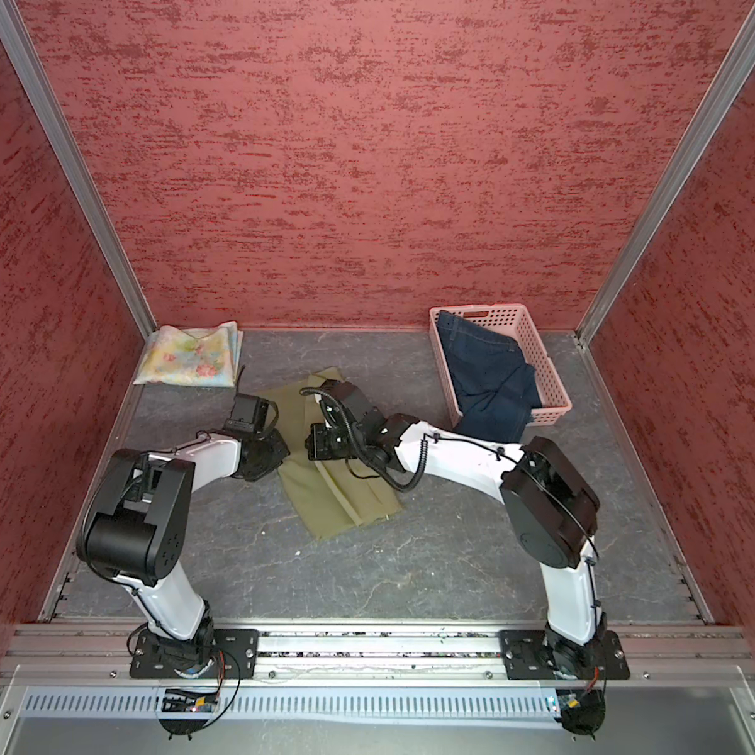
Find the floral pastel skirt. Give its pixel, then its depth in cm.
(197, 355), 114.7 cm
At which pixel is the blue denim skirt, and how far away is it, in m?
(471, 344), 1.174 m
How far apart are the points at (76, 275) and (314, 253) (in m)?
0.508
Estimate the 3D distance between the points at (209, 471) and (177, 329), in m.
0.661
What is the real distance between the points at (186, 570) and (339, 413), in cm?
44.5
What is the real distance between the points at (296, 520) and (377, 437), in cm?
31.5
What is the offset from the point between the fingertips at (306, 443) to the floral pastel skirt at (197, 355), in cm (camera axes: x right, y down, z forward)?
-29.5, -18.5, 24.3
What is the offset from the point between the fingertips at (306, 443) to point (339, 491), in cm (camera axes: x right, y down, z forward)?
6.7, 8.3, -4.6
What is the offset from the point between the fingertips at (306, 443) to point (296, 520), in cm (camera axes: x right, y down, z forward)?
-1.8, 15.3, -0.3
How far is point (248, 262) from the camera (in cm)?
110.0
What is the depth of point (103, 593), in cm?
81.5
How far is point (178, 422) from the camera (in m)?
1.054
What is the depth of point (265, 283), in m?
1.155
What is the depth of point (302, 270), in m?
1.116
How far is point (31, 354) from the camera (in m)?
0.807
